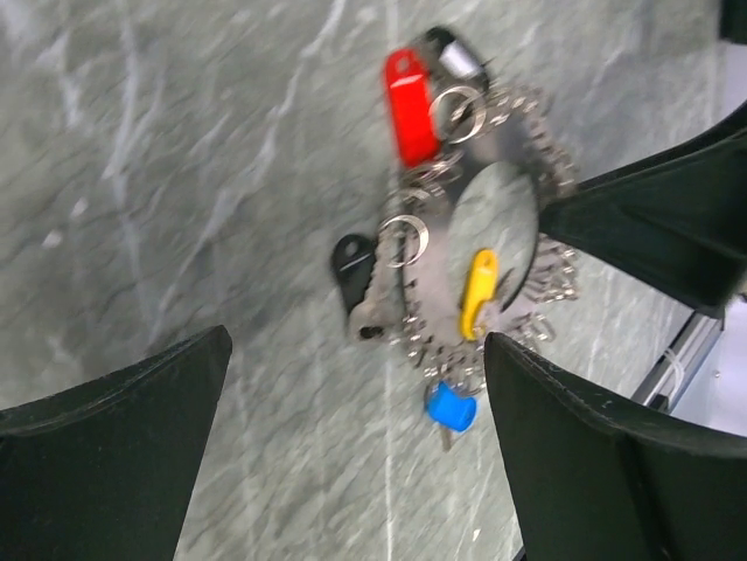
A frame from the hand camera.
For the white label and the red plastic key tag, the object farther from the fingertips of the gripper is the white label.
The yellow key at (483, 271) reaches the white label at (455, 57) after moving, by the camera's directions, 0.9 inches to the left, 3.7 inches up and 1.7 inches back.
